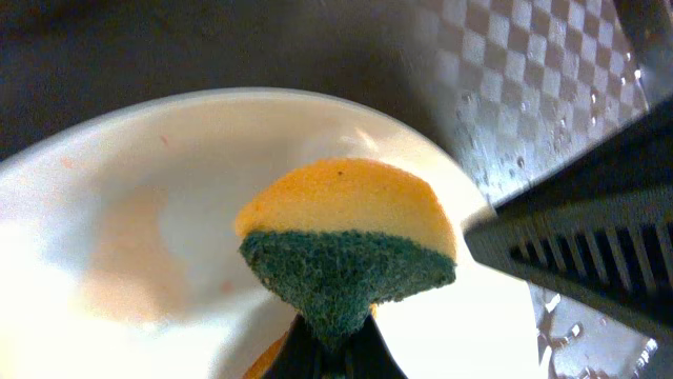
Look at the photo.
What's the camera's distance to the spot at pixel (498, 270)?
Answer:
0.122 meters or so.
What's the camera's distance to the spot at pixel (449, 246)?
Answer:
0.084 meters or so.
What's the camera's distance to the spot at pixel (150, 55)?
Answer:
0.095 meters or so.
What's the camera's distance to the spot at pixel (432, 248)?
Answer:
0.081 meters or so.
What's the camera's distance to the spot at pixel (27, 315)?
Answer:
0.082 meters or so.
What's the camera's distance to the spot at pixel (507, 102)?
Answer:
0.151 meters or so.
